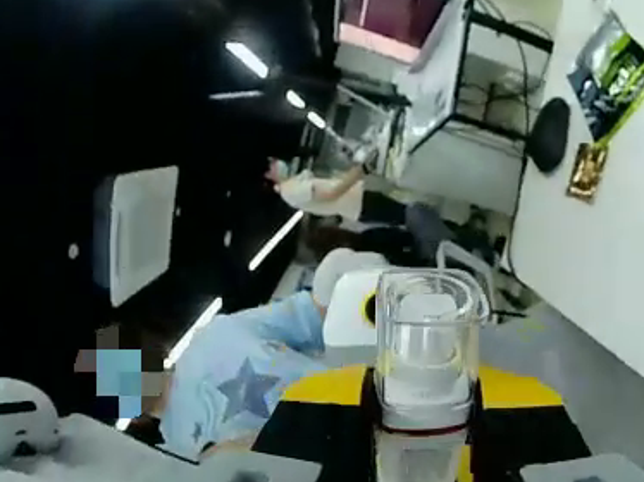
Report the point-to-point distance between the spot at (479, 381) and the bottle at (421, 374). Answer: 0.021 m
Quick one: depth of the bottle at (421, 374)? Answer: 0.089 m
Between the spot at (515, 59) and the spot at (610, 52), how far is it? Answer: 1.664 m
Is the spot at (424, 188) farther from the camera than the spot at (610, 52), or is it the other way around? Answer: the spot at (424, 188)
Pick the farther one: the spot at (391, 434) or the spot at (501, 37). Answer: the spot at (501, 37)
